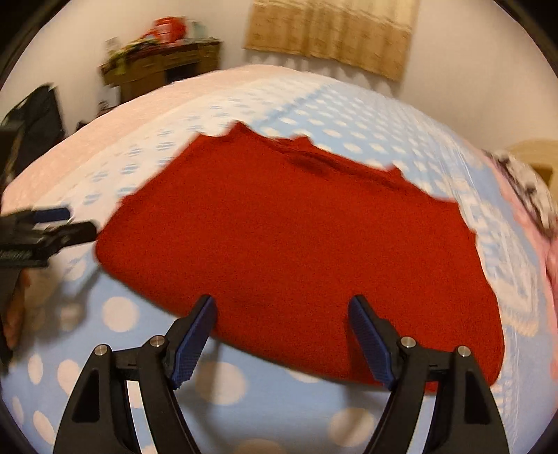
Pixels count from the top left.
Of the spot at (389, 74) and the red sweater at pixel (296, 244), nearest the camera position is the red sweater at pixel (296, 244).
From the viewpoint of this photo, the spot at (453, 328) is 13.1 cm away.
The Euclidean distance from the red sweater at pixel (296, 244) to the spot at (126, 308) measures 14.0 cm.
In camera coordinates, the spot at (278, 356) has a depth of 11.6 cm.
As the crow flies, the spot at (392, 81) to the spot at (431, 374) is 208.5 cm.
